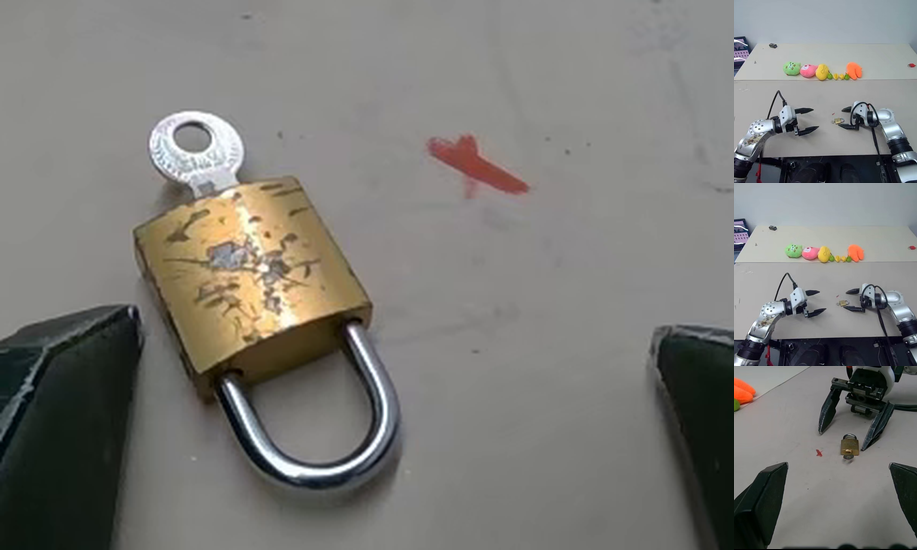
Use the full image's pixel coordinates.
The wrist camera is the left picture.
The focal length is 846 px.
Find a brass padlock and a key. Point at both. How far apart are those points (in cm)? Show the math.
Brass padlock: pixel (255, 277), depth ≈ 10.4 cm
Key: pixel (191, 148), depth ≈ 12.5 cm
Offset across the image ≈ 2.3 cm
Depth offset = 12.5 - 10.4 = 2.1 cm
Distance = √(offset across the image² + depth offset²) = √(2.3² + 2.1²) = 3.1 cm
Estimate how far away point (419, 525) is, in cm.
9.9
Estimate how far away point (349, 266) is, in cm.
11.0
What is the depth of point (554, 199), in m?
0.129
